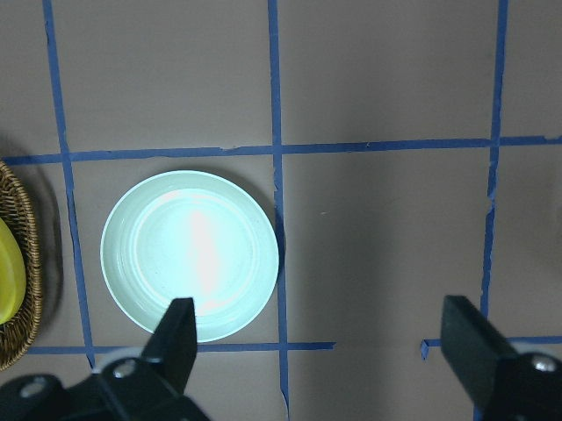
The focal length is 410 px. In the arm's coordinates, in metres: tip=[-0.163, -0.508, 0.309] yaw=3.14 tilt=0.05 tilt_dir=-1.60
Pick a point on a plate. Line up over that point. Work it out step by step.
Plate: pixel (186, 234)
Going straight down, the gripper lands at: (304, 201)
Gap right in the image: about -0.134 m
Gap up in the image: about -0.036 m
Image right, in the arm's axes = (cos(yaw), sin(yaw)) = (cos(3.14), sin(3.14)) = (-1.000, 0.002)
Image up, in the arm's axes = (-sin(yaw), cos(yaw)) = (-0.002, -1.000)
Move = gap right * image right + gap up * image up = -0.134 * (-1.000, 0.002) + (-0.036) * (-0.002, -1.000) = (0.134, 0.036) m
New position = tip + move = (-0.163, -0.508) + (0.134, 0.036) = (-0.029, -0.472) m
Length of the move = sqrt(0.134^2 + 0.036^2) = 0.139 m
Already lined up (within 0.02 m)? 0.139 >= 0.02, so no
